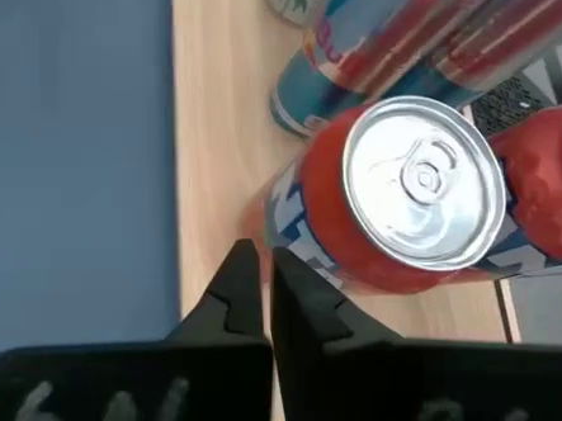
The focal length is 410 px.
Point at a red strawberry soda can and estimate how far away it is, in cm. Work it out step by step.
Position in the image: (382, 206)
Edges: (342, 114), (402, 292)
Span in the image = sqrt((402 - 342)**2 + (292 - 114)**2) = 188 px
True span ~ 5.9 cm
Depth = focal length * true span / span in the image = 410 * 5.9 / 188 = 12.9 cm
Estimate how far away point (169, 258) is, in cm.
26.6
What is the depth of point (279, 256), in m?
0.096
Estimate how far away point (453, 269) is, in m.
0.118
